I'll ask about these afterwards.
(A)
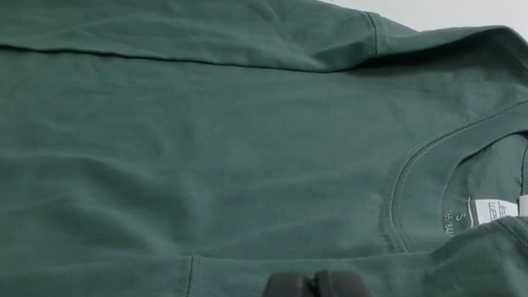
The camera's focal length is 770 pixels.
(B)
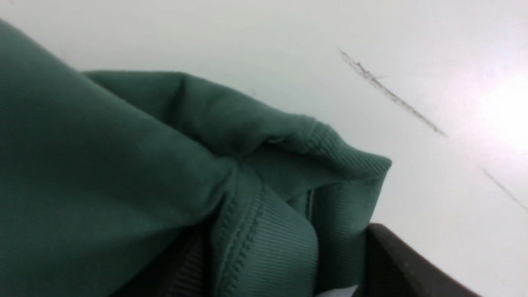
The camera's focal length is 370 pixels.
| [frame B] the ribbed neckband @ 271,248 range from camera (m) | 0.103 |
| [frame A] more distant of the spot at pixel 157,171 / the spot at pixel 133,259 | spot at pixel 157,171 |
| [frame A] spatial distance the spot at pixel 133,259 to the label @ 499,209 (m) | 0.166 |
